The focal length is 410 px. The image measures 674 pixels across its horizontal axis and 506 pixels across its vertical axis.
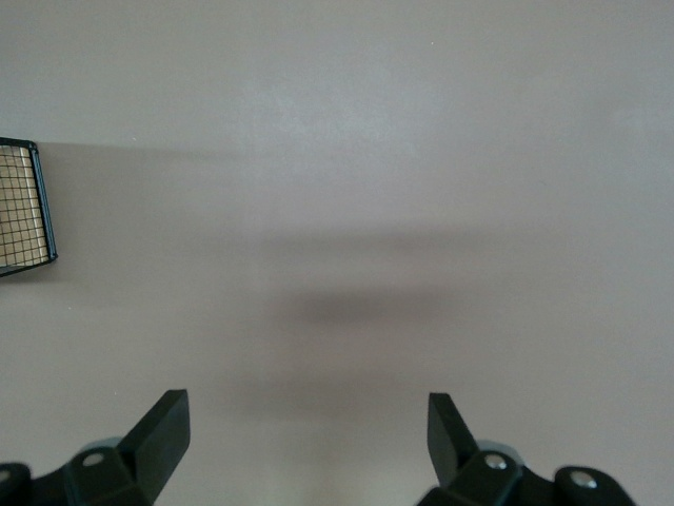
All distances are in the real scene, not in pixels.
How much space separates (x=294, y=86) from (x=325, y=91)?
3.9 centimetres

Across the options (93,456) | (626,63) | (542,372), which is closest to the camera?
(93,456)

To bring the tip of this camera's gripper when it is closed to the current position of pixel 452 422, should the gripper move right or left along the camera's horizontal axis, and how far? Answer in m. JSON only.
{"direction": "right", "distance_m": 0.045}

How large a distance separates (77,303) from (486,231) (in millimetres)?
567

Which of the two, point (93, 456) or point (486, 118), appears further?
point (486, 118)

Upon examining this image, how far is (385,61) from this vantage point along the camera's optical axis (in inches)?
19.45

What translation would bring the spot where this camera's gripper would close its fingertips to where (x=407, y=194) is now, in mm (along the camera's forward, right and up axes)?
(362, 97, 137)

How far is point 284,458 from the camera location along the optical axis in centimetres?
60.6

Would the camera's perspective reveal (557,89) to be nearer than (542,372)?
Yes

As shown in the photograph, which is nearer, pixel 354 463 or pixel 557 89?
pixel 557 89

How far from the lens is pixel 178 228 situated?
54.0 cm

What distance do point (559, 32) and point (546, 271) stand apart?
0.29m

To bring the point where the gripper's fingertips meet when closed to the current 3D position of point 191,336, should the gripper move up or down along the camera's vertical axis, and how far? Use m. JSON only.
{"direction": "down", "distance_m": 0.055}

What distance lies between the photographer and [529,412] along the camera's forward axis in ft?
1.92

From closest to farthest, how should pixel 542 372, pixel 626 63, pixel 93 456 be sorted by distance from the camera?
1. pixel 93 456
2. pixel 626 63
3. pixel 542 372

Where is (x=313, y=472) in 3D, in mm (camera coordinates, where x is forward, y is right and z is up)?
(610, -40, -328)

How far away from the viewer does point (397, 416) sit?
58.9cm

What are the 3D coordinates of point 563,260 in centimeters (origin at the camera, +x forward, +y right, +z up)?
(53.9, 29.8, -0.8)

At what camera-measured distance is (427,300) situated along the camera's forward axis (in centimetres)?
55.3

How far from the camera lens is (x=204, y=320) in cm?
56.5

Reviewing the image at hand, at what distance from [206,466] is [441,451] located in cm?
59.2

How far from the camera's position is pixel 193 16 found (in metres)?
0.49

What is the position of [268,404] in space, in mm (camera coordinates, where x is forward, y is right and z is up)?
(588, -104, -216)

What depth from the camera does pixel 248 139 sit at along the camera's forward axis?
1.691ft

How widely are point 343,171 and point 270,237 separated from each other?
0.13 m

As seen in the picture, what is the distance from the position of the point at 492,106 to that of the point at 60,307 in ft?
2.09

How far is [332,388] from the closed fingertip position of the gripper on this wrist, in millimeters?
438
